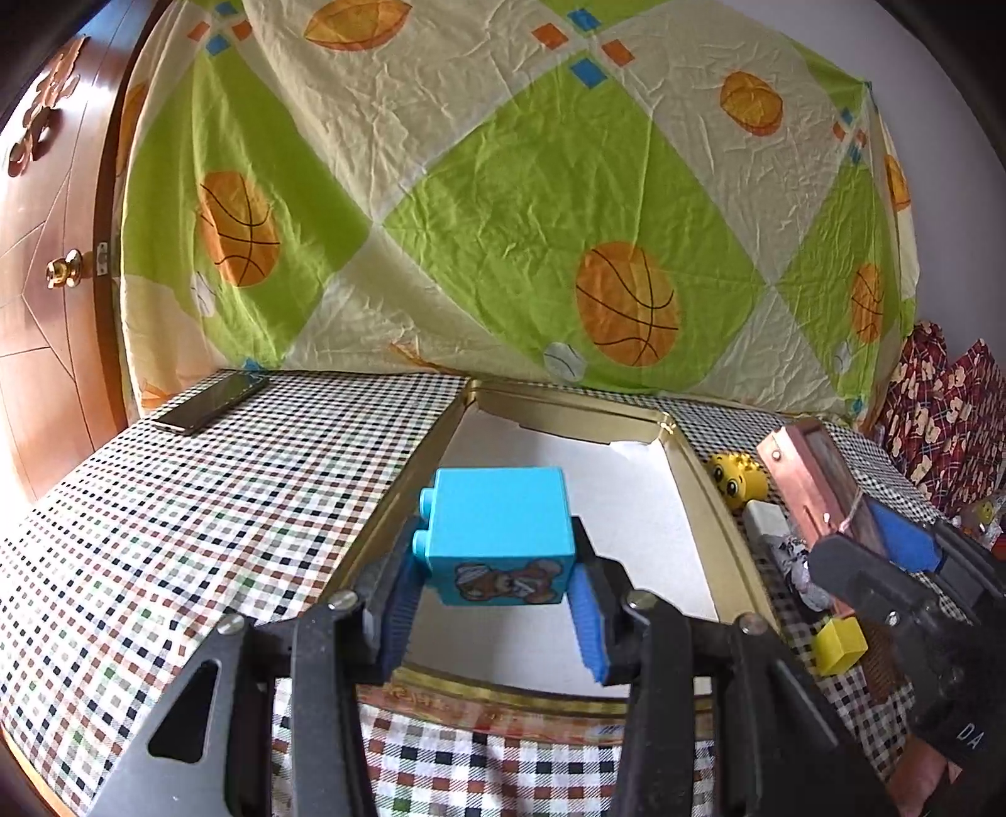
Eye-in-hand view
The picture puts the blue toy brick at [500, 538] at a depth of 9.5 cm.
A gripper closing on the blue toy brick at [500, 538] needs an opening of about 4.3 cm.
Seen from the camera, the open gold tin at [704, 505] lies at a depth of 23.4 cm.
